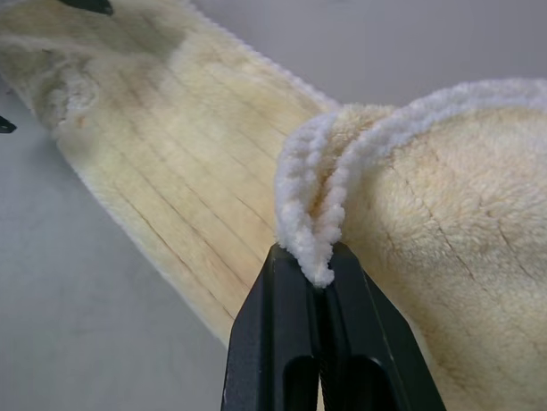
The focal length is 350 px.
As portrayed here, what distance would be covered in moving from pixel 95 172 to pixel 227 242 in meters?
0.078

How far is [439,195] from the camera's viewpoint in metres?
0.092

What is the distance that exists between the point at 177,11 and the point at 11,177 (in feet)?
0.437

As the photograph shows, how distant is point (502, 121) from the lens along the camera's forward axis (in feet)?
0.317

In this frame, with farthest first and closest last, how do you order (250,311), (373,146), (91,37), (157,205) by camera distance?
(91,37), (157,205), (373,146), (250,311)

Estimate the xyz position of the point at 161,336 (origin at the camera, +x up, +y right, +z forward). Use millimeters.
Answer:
(-54, -47, 144)

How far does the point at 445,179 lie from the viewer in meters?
0.093

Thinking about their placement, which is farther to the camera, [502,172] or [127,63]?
[127,63]

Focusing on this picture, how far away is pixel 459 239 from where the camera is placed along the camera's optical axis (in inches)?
3.47

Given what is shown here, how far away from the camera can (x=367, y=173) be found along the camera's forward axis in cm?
9.5

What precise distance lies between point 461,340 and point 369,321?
44 mm

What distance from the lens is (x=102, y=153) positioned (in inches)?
6.46

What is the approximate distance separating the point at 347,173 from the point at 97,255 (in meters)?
0.125

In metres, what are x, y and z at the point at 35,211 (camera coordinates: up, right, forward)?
(-0.003, -0.120, 0.173)

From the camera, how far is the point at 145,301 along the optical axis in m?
0.148

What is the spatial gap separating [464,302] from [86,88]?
7.57 inches

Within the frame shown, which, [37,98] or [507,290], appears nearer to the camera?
[507,290]

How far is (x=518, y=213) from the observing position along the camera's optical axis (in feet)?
0.273

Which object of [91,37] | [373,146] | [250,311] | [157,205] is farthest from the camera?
[91,37]

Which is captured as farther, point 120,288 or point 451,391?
point 120,288

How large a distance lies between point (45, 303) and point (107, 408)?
55 mm

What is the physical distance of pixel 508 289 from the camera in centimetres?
8.8

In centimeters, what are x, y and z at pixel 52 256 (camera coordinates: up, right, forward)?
(-2.4, -10.5, 16.3)
